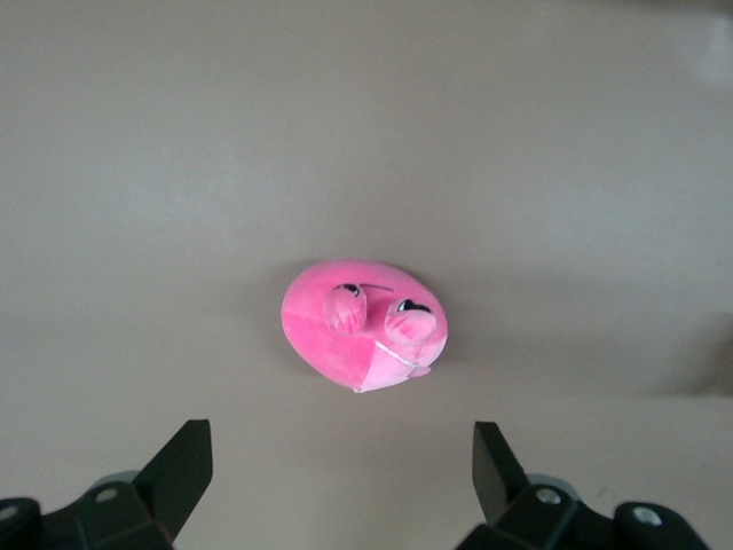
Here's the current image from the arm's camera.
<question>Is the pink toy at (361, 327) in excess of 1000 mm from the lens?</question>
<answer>Nope</answer>
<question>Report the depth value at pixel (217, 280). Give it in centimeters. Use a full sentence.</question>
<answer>In camera coordinates, pixel (217, 280) has a depth of 56.9 cm.</answer>
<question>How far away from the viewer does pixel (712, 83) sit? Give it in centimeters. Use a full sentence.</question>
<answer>The camera is separated from pixel (712, 83) by 57.0 cm.</answer>
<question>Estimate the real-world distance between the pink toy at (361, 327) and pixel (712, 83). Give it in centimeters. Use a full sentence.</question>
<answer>From the pink toy at (361, 327) to pixel (712, 83) it is 56.0 cm.</answer>
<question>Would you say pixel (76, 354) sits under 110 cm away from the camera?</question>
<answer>Yep</answer>
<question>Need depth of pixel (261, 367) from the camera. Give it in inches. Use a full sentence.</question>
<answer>From the viewpoint of this photo, pixel (261, 367) is 23.0 in away.</answer>
